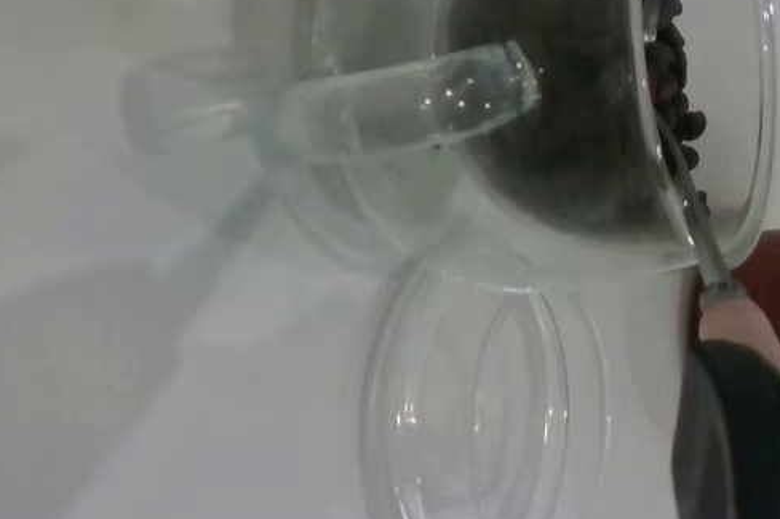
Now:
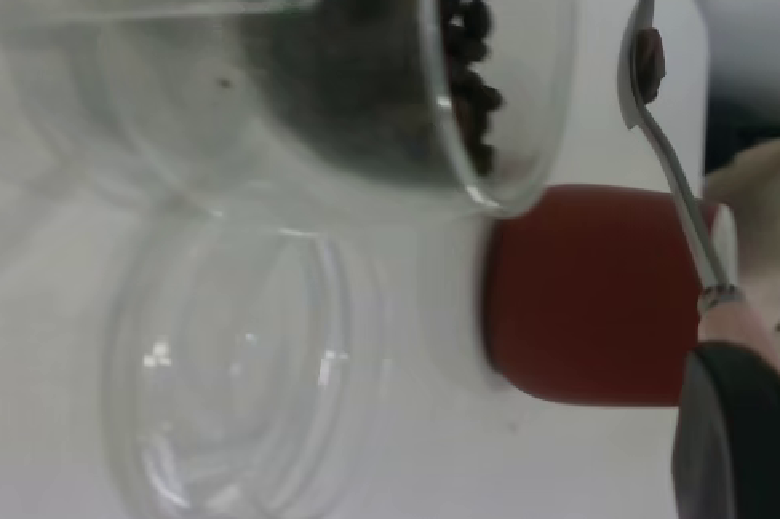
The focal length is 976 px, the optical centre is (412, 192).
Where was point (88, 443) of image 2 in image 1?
[353, 497]
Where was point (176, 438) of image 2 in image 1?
[424, 492]
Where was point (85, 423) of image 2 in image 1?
[349, 480]
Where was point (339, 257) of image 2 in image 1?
[553, 315]
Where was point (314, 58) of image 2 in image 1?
[532, 142]
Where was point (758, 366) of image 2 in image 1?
on the gripper
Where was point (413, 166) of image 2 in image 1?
[630, 233]
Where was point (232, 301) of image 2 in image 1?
[462, 362]
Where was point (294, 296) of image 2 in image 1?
[516, 355]
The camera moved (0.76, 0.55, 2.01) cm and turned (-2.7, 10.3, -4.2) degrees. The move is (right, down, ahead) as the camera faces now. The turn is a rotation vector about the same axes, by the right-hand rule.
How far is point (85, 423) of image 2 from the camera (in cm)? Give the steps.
Match in image 1: (349, 480)
Lens distortion: small
With the camera's turn undone = (349, 480) rotated by (2.7, -10.3, 4.2) degrees = (151, 426)
Disparity in x = 151 - 85 = 66 px
Pixels from centre = 151 - 412 = -261 px
Depth = (focal length * move right - pixels from centre * move ahead) / disparity = (976 * 0.76 - (-261) * 2.01) / 66 = (741.76 - (-524.61)) / 66 = 1266.37 / 66 = 19.2 cm
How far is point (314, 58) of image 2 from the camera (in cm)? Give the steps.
Match in image 1: (532, 142)
Lens distortion: small
With the camera's turn undone = (532, 142) rotated by (2.7, -10.3, 4.2) degrees = (361, 99)
Disparity in x = 361 - 314 = 47 px
Pixels from centre = 361 - 412 = -51 px
Depth = (focal length * move right - pixels from centre * move ahead) / disparity = (976 * 0.76 - (-51) * 2.01) / 47 = (741.76 - (-102.51)) / 47 = 844.27 / 47 = 18.0 cm
